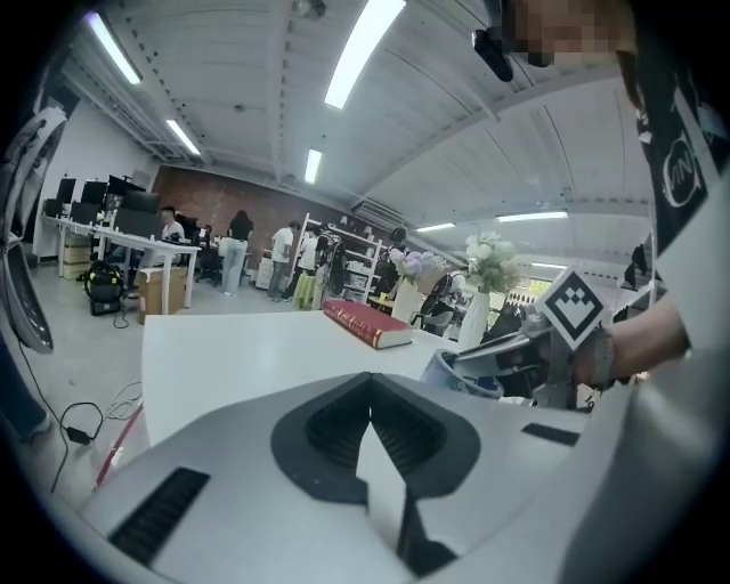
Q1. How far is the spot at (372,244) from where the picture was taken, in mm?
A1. 4564 mm

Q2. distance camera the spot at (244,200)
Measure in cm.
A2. 341.7 cm

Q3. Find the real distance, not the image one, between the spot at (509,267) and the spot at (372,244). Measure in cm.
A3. 431.9 cm

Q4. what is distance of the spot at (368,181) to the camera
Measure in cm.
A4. 329.3 cm

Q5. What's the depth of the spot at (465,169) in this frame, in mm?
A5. 2057 mm

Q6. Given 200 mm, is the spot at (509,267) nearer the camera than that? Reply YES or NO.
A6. NO

